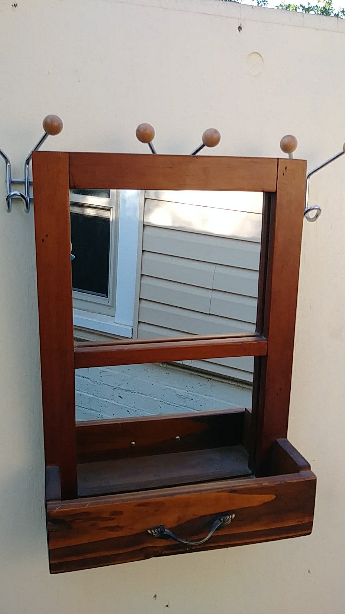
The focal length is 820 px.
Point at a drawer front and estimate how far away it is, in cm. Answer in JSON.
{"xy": [181, 517], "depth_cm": 106.7}
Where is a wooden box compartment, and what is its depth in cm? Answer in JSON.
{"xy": [181, 507], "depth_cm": 106.3}
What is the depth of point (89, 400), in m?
1.183
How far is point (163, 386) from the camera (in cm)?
120.6
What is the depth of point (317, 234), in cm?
126.3
